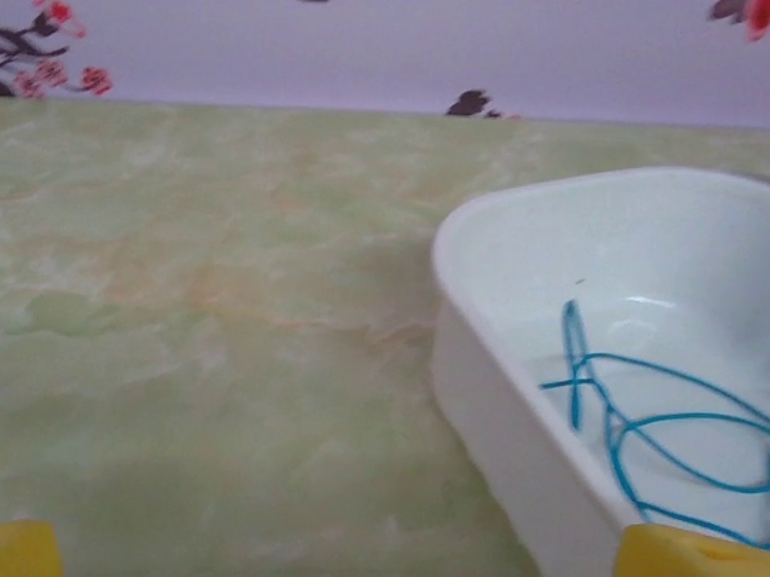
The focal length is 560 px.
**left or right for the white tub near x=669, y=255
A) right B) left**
A

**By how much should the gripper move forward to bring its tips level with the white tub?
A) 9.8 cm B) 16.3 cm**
B

